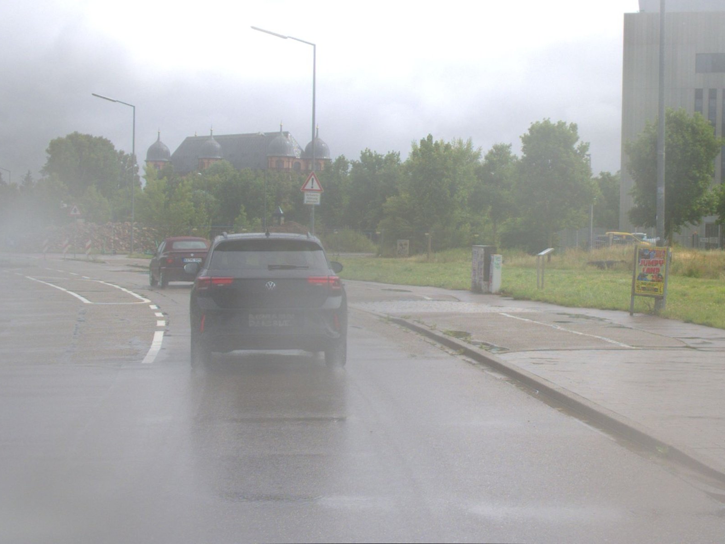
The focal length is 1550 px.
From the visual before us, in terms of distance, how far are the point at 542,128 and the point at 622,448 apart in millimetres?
62174

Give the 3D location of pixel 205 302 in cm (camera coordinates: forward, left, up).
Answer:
(1654, 167, -32)

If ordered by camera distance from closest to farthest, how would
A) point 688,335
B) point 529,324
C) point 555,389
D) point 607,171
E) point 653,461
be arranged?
1. point 653,461
2. point 555,389
3. point 688,335
4. point 529,324
5. point 607,171

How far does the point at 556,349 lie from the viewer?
19327mm

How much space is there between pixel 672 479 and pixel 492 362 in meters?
8.88

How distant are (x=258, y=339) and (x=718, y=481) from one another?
24.5 ft

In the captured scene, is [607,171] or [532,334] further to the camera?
[607,171]

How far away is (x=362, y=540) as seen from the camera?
25.4 ft

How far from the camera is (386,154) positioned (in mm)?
56017

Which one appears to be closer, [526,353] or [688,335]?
[526,353]

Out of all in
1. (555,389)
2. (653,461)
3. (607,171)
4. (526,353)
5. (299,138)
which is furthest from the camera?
(607,171)

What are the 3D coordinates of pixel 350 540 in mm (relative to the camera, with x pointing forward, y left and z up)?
(7855, 58, -1345)

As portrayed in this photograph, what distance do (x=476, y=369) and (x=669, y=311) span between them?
1074 centimetres

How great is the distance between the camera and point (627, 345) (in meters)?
20.0

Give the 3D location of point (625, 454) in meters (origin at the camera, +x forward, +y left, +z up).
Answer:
(10.60, -1.80, -1.24)

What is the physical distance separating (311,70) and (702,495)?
47870mm

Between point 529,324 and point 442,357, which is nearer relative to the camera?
point 442,357

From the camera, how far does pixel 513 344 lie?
20.4 m

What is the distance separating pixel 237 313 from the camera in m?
16.6

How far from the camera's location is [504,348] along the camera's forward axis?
19.5 meters

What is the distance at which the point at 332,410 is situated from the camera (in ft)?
54.7

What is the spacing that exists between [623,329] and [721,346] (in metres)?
2.91

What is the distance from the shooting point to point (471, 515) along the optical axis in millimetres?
8474
